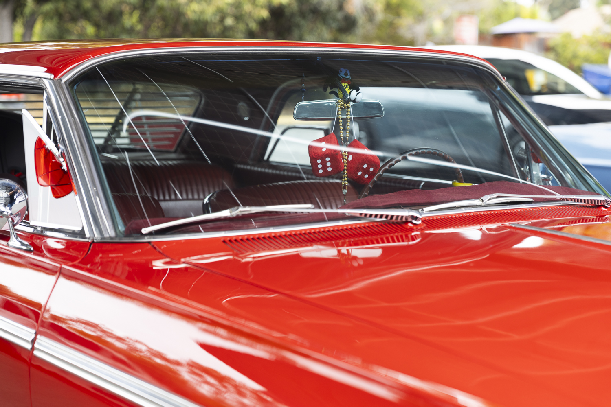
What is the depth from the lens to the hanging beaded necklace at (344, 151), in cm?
428.8
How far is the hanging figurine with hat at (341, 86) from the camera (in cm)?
432.5
